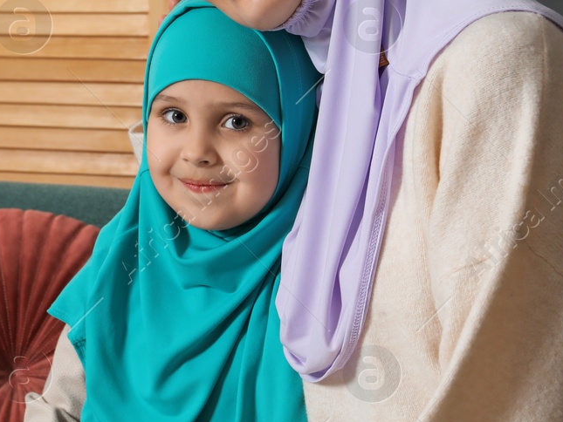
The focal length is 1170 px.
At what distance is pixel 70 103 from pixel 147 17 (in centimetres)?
25

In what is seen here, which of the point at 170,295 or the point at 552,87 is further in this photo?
the point at 170,295

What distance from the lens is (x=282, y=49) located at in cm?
133

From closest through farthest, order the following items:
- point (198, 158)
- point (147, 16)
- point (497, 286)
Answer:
point (497, 286) < point (198, 158) < point (147, 16)

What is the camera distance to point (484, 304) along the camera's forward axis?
1.06 metres

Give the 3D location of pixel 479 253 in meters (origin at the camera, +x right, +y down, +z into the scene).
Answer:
(0.18, 0.04, 1.08)

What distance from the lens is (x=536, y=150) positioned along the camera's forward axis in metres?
1.08

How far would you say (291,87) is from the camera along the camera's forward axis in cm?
132

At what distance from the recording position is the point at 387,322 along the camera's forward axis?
1.18 metres

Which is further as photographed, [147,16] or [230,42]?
[147,16]

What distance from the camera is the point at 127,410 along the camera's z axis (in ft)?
4.51

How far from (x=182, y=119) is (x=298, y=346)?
0.99 ft

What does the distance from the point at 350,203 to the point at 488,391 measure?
0.76 feet

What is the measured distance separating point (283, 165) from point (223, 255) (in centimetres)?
12

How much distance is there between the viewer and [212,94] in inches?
51.3

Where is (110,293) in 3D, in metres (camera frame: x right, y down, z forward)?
(-0.21, 0.10, 1.41)

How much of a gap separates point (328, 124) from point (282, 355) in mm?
268

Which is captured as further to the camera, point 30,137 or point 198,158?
point 30,137

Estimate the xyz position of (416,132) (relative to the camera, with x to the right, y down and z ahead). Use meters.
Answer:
(0.13, -0.08, 1.14)

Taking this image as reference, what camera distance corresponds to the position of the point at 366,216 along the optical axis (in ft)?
3.86

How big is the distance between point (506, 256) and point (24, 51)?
158 centimetres

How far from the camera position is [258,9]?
1.24 meters

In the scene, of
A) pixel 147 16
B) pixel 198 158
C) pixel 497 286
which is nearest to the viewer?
pixel 497 286
